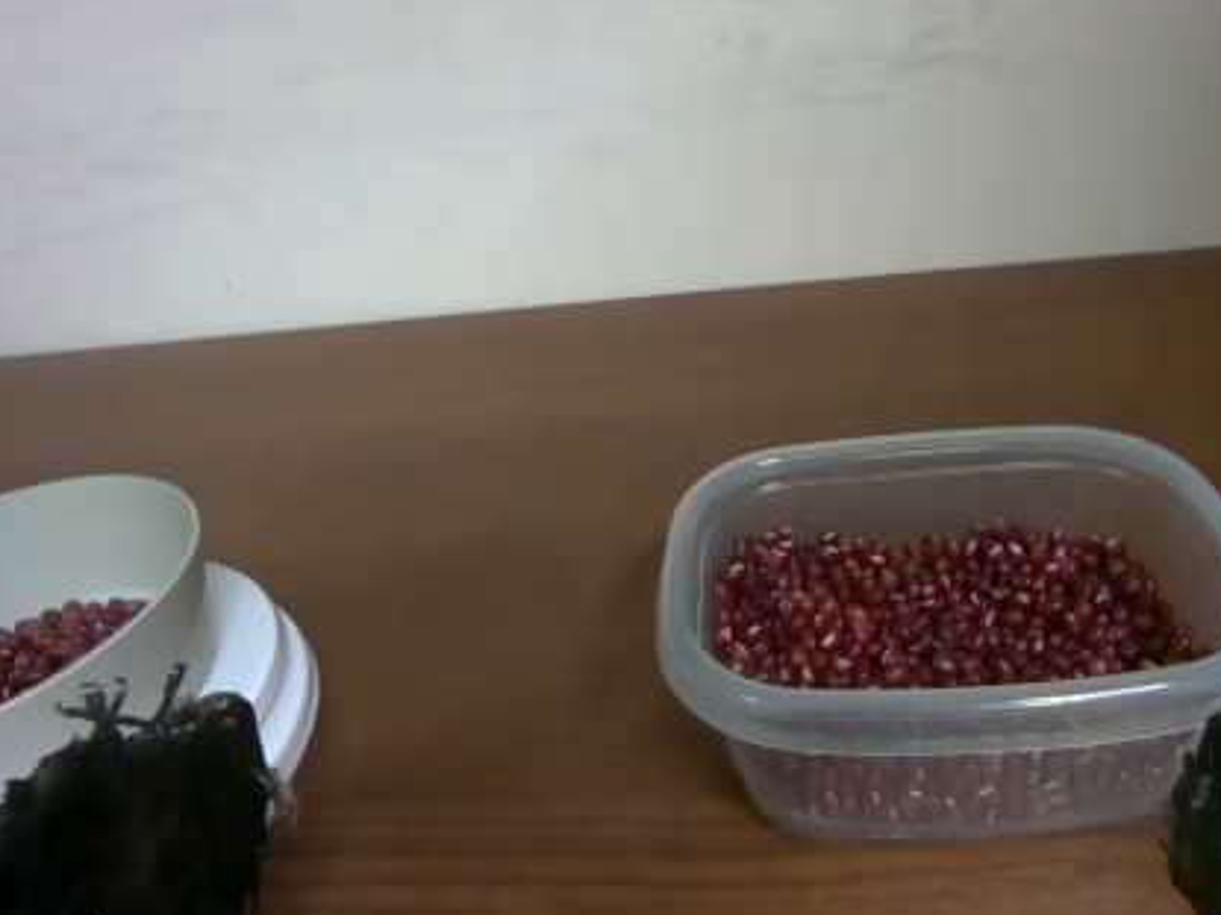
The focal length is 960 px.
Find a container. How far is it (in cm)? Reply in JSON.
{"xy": [1034, 757], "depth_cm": 23.4}
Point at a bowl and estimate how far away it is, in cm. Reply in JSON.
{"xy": [86, 536], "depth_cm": 32.4}
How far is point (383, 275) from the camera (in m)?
0.624
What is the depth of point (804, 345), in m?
0.551
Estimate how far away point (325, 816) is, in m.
0.298
